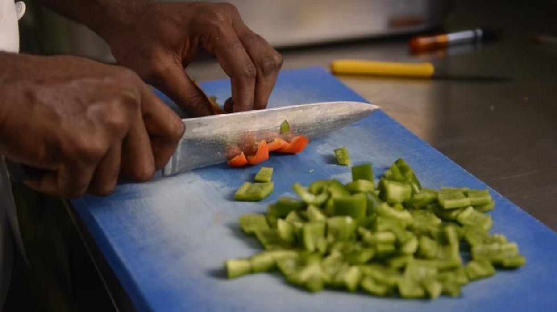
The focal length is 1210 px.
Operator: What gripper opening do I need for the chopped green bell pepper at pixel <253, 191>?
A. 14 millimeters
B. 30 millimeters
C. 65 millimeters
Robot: A
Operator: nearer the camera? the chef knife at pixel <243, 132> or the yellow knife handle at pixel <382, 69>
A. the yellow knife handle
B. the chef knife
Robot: B
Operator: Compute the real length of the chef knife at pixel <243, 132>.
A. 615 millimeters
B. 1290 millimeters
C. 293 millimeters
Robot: C
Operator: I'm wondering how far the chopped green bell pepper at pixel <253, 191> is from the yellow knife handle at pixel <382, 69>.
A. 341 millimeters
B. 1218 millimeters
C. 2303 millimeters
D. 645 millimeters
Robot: A
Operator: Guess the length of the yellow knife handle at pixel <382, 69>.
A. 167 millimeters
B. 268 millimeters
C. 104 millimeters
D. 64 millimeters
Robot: C
